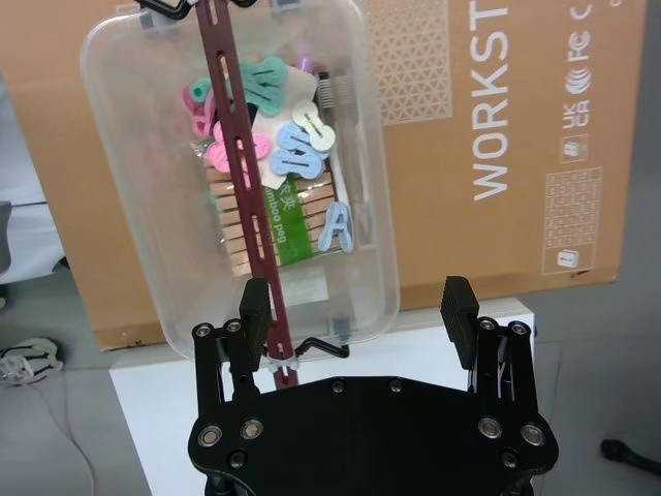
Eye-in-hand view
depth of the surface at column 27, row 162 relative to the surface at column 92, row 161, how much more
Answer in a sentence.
My estimate is 12.4 cm.

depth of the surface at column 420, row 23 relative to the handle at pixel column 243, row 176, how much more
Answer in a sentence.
My estimate is 12.6 cm.

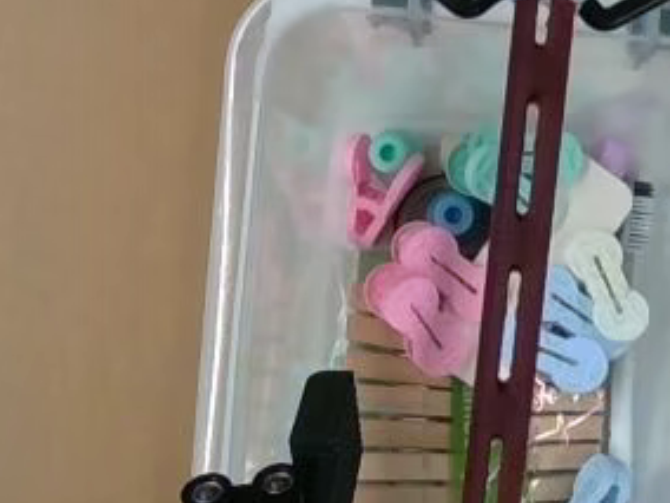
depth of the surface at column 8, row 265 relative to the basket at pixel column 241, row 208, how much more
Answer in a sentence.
My estimate is 19.7 cm.

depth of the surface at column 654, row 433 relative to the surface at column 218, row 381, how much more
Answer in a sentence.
My estimate is 13.2 cm.

